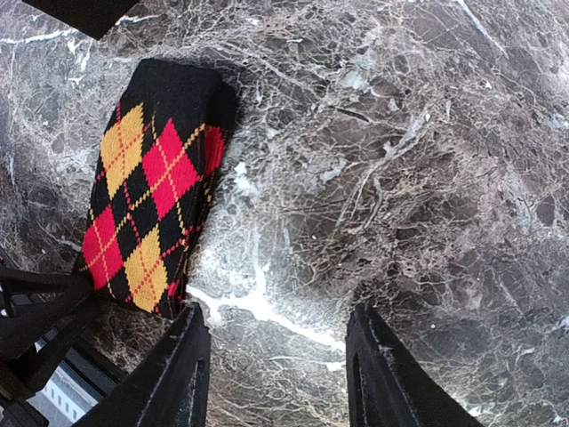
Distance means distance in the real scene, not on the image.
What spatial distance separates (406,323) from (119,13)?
27.5cm

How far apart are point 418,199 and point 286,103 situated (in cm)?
8.4

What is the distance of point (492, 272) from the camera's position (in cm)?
13.7

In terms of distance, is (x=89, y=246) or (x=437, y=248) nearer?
(x=437, y=248)

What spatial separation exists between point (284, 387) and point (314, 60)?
189 millimetres

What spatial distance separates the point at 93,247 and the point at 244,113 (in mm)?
125

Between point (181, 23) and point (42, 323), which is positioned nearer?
point (42, 323)

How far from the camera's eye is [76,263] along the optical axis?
0.596ft

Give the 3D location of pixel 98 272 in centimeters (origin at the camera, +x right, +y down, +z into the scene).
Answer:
(-11.3, 3.7, 16.9)

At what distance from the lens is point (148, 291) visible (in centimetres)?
16.6

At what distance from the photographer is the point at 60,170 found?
19.0 centimetres

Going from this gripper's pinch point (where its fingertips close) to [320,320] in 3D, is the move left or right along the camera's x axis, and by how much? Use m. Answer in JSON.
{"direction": "right", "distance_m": 0.023}

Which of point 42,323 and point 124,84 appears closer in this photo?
point 42,323

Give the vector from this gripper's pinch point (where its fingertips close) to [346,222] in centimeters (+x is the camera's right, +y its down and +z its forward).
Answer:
(3.5, -2.6, 7.1)

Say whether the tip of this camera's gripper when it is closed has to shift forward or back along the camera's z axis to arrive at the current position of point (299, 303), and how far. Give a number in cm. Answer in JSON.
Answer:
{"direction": "forward", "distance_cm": 7.9}

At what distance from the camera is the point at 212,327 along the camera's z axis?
0.172m

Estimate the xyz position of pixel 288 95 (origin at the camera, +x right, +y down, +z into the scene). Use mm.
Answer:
(7, -63, 153)

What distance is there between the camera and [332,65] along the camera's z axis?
0.147 metres

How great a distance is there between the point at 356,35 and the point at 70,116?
204 millimetres

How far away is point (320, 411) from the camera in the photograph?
0.162 meters

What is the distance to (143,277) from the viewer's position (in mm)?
165

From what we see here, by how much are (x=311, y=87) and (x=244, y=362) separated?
16.2 cm

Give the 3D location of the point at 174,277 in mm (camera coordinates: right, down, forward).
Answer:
(-56, 35, 160)

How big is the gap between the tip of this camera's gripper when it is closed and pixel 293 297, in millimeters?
81

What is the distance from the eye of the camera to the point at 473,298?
0.459ft
